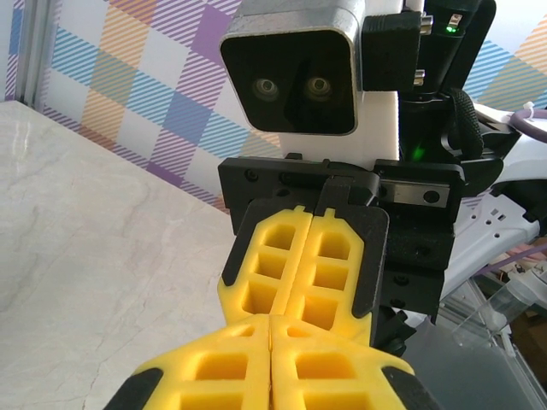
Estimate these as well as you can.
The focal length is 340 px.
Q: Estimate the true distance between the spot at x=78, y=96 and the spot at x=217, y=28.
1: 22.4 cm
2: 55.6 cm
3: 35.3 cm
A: 3
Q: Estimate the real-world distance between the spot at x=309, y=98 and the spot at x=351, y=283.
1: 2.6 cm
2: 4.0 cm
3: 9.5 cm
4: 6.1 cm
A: 4
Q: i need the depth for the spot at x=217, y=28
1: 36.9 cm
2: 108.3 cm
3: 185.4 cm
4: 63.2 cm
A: 4
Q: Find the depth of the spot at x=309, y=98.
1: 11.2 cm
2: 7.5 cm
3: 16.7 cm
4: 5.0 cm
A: 1
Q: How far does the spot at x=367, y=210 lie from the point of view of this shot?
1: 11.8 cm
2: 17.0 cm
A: 1
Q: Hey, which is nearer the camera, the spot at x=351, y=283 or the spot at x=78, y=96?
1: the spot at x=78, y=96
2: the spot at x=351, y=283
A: 2
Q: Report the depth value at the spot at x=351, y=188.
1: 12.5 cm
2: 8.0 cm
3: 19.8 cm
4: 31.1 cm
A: 1
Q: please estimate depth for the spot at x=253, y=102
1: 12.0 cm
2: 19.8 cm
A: 1
